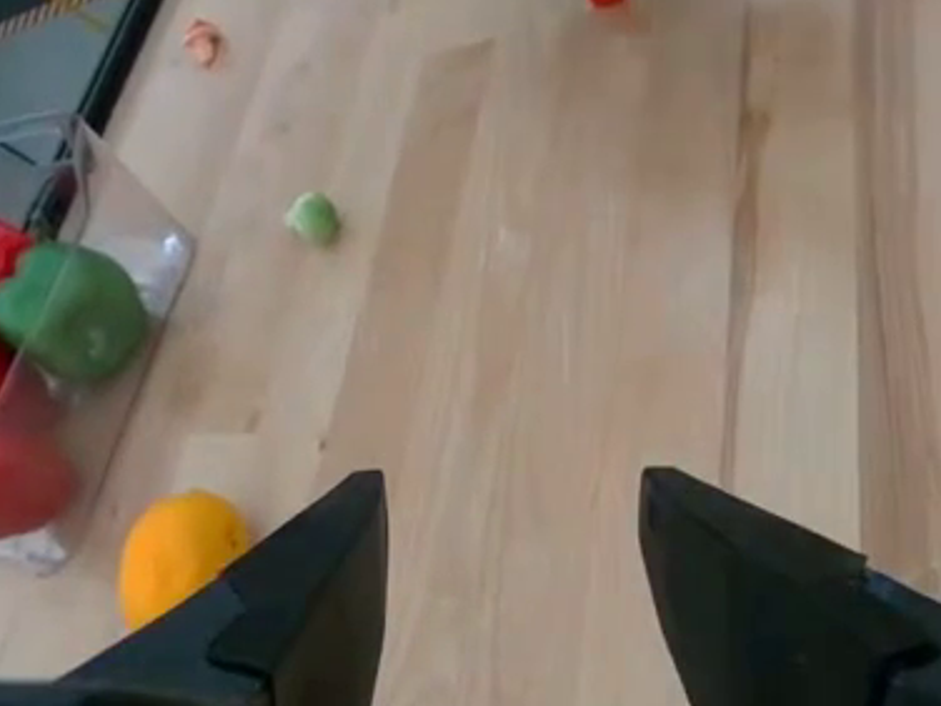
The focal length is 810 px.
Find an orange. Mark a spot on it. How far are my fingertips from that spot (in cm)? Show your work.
Where the fingertips would meet: pixel (507, 513), depth: about 11.0 cm
Orange: pixel (188, 534), depth: about 35.8 cm
Forward = object depth - fingertip depth = 35.8 - 11.0 = 24.8 cm
Right of the fingertips: about -11.8 cm
Down from the fingertips: about 5.3 cm
Distance = sqrt(forward^2 + right^2 + down^2) = sqrt(24.8^2 + (-11.8)^2 + 5.3^2) = 28.0 cm
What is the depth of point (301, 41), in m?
0.581
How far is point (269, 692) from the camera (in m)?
0.060
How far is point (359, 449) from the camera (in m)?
0.393
